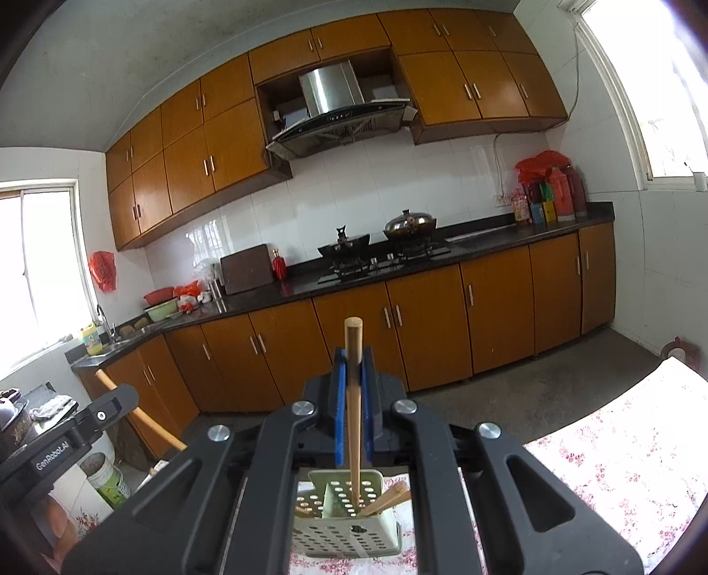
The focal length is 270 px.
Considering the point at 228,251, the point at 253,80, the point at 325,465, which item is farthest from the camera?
the point at 228,251

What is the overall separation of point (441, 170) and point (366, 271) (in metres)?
0.95

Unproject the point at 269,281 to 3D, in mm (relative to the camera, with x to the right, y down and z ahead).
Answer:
(-597, -51, 1890)

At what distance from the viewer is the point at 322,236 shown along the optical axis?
1.86 meters

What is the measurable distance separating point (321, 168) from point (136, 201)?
149.2 cm

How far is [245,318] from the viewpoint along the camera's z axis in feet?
4.68

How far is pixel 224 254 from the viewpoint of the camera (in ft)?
6.46

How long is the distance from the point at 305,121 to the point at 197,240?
136.5 cm

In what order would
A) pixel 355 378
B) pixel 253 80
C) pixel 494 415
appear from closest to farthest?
pixel 355 378
pixel 494 415
pixel 253 80

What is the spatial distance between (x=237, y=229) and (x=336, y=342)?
47.04 inches

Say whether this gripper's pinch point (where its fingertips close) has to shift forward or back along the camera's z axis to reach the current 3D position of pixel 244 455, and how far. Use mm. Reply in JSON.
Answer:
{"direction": "back", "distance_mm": 67}

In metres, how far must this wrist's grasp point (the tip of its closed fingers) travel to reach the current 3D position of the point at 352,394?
0.02

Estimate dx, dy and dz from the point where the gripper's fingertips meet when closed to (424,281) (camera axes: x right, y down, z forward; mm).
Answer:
(346, -73, 1165)

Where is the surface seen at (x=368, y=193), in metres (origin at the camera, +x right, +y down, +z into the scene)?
(0.104, -0.648, 1.767)

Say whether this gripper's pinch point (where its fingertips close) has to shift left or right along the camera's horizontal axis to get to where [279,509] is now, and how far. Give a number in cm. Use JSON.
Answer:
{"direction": "left", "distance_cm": 1.6}

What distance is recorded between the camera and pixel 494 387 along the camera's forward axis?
4.284 feet

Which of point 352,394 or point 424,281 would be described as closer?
point 352,394

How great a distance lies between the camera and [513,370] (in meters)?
1.37

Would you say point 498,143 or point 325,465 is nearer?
point 325,465

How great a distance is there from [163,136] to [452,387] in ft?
8.60

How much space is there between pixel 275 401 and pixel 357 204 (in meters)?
1.40

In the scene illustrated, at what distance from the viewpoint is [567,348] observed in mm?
1320

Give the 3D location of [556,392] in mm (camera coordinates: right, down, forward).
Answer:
(1053, 540, 1044)

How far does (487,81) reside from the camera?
1.17m

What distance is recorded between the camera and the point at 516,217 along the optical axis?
5.354 feet

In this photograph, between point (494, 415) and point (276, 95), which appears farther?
point (276, 95)

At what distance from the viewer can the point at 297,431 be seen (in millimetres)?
70
